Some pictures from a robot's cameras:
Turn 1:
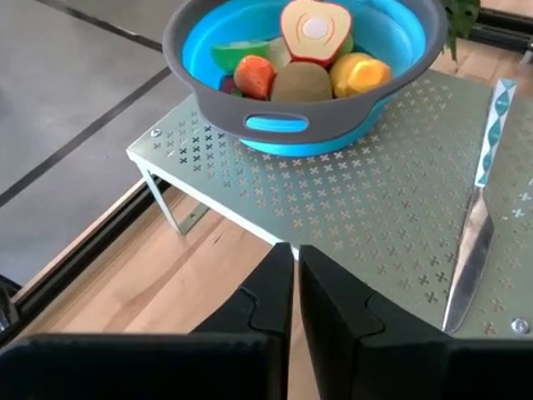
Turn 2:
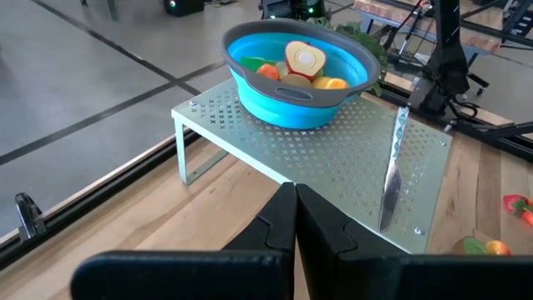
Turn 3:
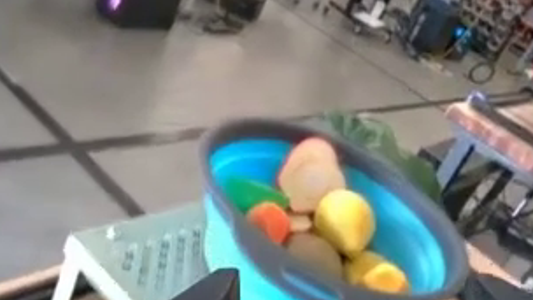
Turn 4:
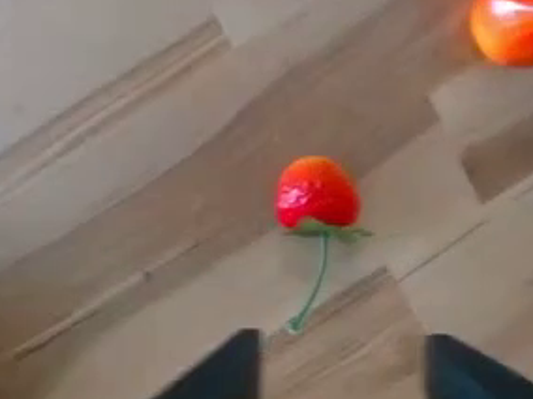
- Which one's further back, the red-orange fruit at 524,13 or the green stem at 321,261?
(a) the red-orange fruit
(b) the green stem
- b
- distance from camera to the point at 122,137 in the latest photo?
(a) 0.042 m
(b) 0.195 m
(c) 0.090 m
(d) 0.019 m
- b
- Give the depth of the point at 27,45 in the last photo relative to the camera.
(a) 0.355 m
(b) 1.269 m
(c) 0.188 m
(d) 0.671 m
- c
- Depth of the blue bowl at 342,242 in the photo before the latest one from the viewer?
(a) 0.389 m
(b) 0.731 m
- a
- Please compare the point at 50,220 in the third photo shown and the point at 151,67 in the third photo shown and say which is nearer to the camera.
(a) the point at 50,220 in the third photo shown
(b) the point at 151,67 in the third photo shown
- a
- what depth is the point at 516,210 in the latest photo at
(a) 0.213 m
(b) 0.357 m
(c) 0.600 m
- a
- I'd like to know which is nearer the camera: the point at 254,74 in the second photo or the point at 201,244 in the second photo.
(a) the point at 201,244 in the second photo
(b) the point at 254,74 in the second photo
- b
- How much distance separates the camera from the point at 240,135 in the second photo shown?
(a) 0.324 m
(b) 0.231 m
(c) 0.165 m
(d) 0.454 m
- a
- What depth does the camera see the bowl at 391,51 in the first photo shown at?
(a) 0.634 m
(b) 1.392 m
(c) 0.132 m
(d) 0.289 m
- d
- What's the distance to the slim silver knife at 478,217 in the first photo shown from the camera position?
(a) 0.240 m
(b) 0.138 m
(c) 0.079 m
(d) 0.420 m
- a
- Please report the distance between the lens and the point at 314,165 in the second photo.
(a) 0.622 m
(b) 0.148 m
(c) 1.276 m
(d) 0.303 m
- d
